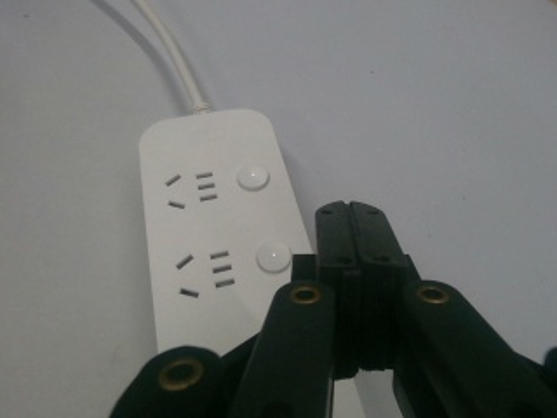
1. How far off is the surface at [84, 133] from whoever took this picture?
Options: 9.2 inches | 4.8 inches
9.2 inches
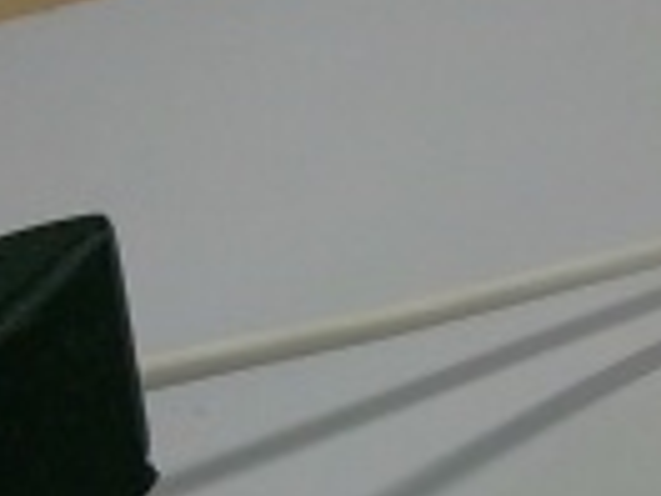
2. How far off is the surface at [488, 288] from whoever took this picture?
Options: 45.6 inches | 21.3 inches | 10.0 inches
10.0 inches
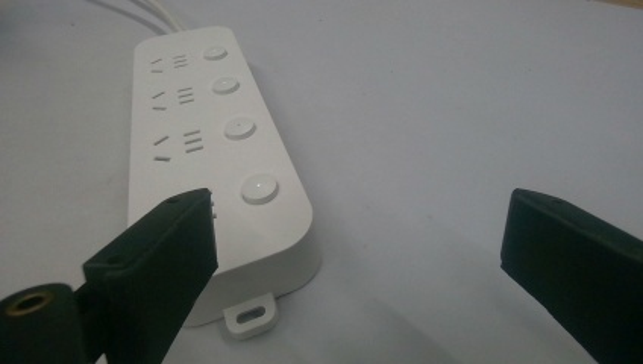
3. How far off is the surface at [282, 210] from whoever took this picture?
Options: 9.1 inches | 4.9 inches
4.9 inches
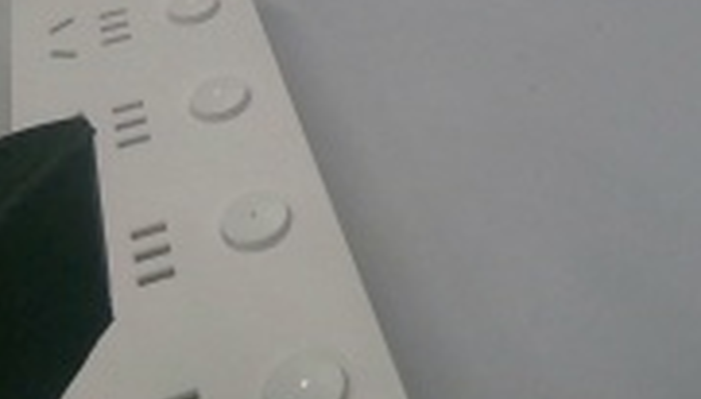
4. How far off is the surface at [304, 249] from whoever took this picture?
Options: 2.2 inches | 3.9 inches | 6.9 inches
6.9 inches
